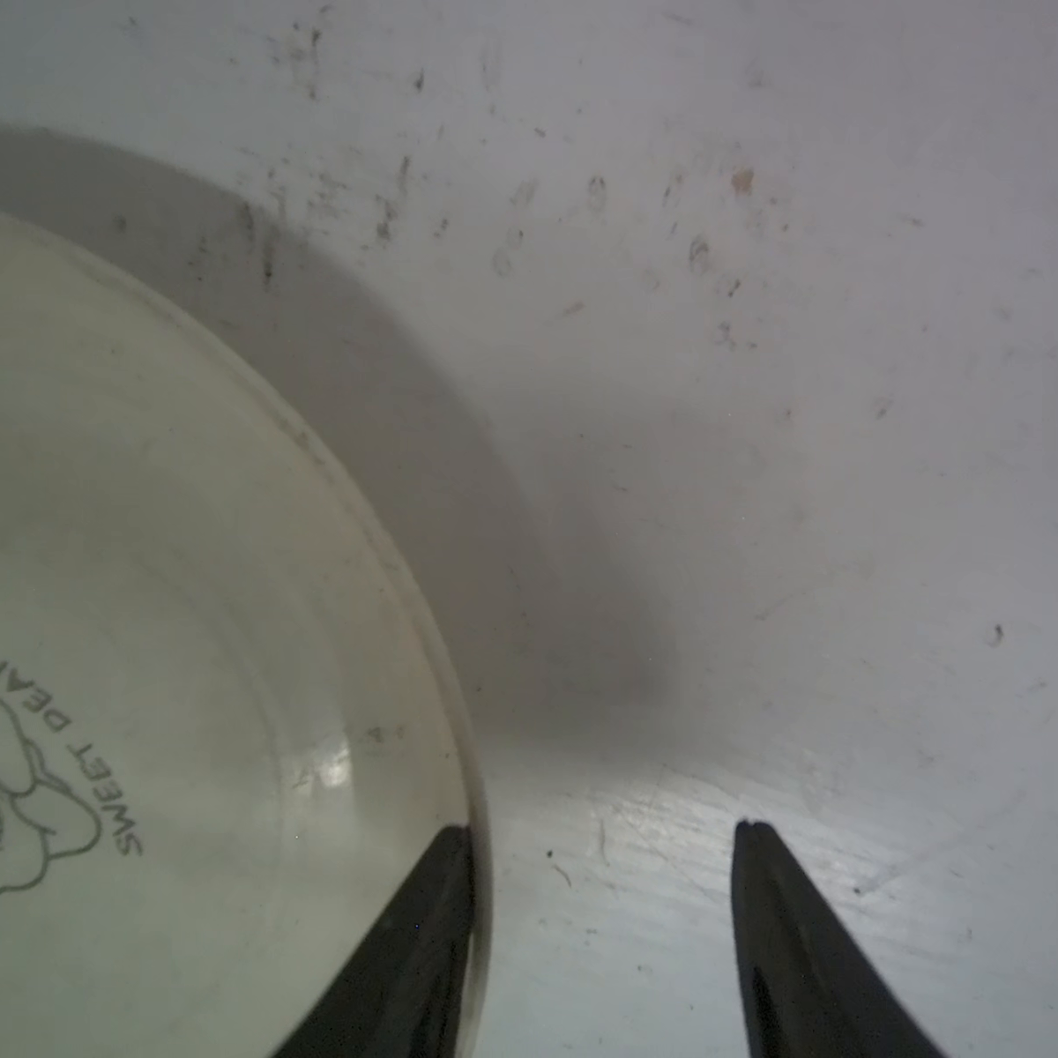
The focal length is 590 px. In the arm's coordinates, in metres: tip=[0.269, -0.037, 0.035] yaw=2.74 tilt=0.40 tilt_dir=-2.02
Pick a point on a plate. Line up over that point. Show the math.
Plate: at (122, 743)
Going straight down, the gripper lands at: (606, 779)
Offset right in the image ≈ -0.091 m
Offset up in the image ≈ 0.010 m
Image right, in the arm's axes = (cos(yaw), sin(yaw)) = (cos(2.74), sin(2.74)) = (-0.920, 0.391)
Image up, in the arm's axes = (-sin(yaw), cos(yaw)) = (-0.391, -0.920)
Move = offset right × image right + offset up × image up = -0.091 × (-0.920, 0.391) + 0.010 × (-0.391, -0.920) = (0.080, -0.045) m
Target = tip + move = (0.269, -0.037) + (0.080, -0.045) = (0.349, -0.082) m
Distance to move = √(0.080² + (-0.045)²) = 0.092 m
Lined up to begin with (within 0.02 m)? 0.092 ≥ 0.02, so no
